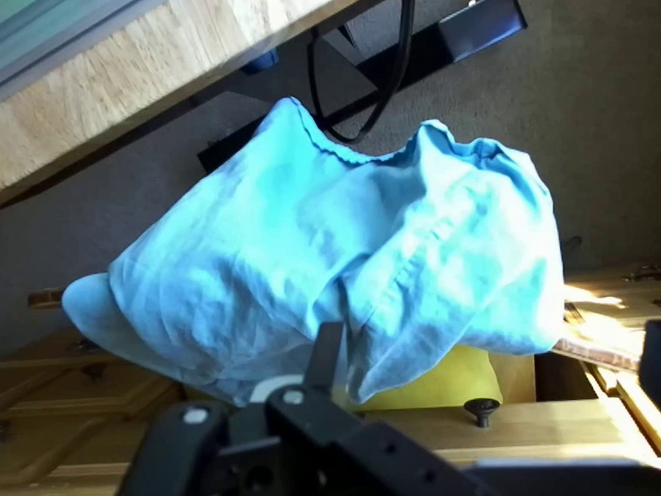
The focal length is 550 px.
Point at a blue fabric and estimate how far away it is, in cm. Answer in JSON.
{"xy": [361, 263], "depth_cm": 33.1}
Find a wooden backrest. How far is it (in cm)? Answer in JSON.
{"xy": [599, 353], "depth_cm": 60.1}
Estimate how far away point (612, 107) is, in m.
1.105
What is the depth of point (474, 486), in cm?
8.0
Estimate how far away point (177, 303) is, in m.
0.329
